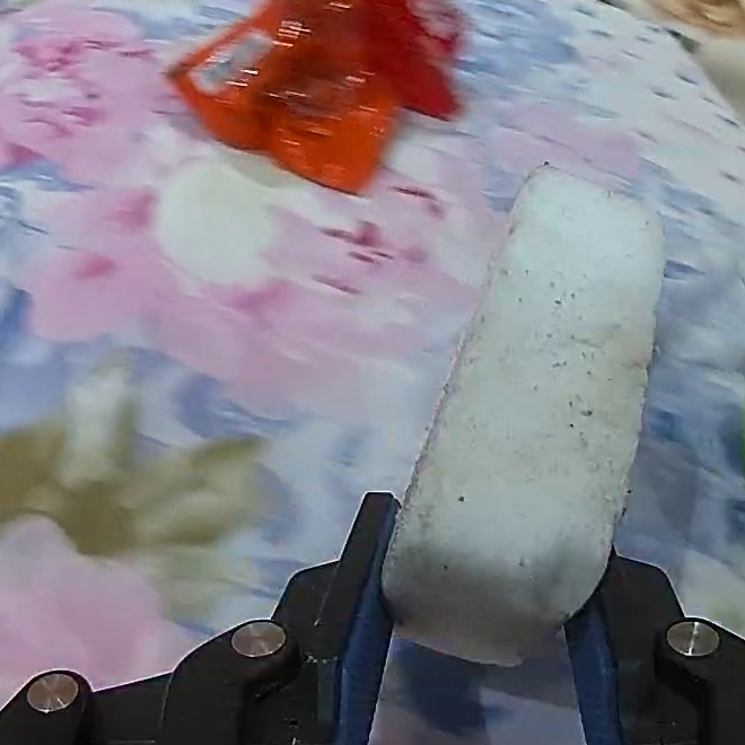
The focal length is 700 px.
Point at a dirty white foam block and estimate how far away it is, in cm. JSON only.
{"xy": [514, 500], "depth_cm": 8.1}
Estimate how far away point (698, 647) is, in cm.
7.4
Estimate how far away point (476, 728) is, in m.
0.123
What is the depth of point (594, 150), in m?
0.282
